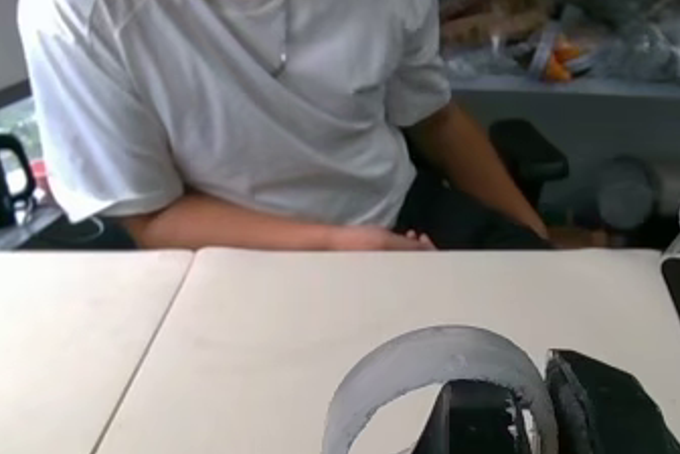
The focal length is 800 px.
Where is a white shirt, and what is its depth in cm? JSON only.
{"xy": [158, 94], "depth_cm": 82.6}
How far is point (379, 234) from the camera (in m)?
0.914
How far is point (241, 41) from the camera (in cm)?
84.4
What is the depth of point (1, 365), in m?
0.485
